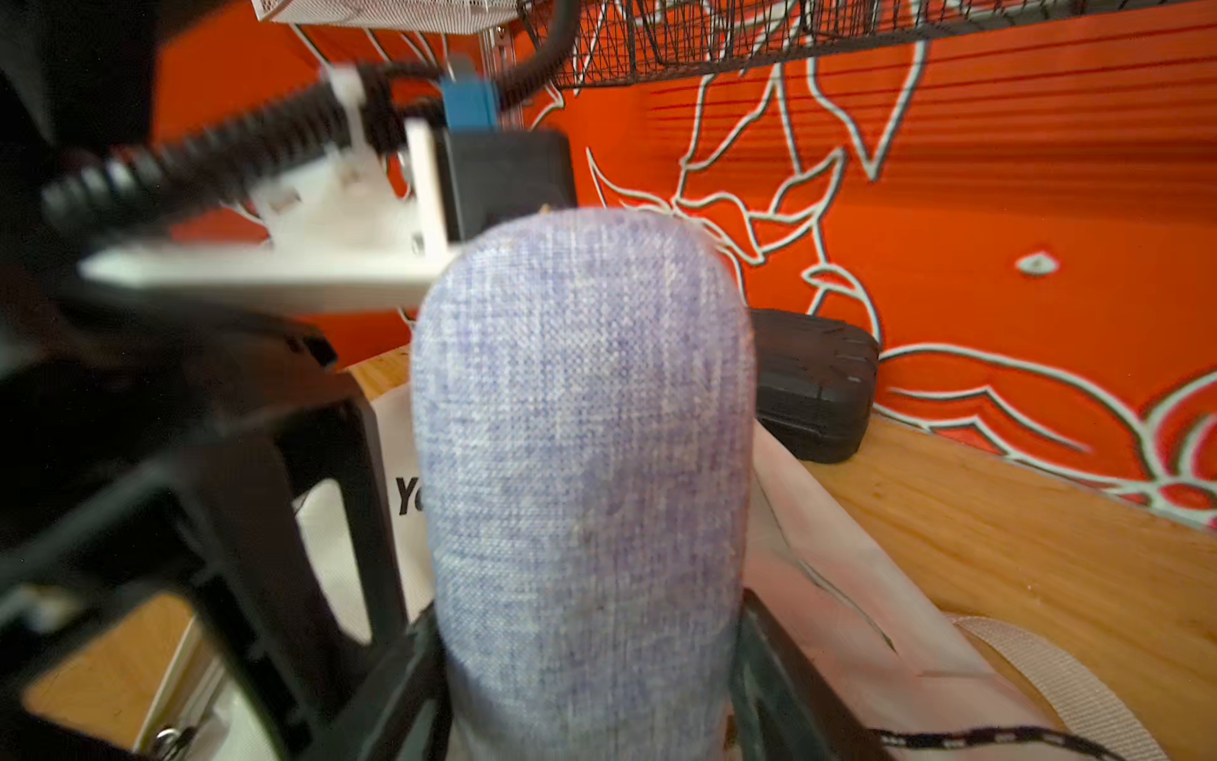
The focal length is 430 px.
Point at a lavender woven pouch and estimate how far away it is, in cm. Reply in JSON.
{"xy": [583, 429], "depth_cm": 6.7}
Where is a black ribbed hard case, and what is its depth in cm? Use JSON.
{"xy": [816, 389], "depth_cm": 31.6}
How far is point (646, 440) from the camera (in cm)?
6.8
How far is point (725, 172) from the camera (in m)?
0.458
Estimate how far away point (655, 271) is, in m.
0.064
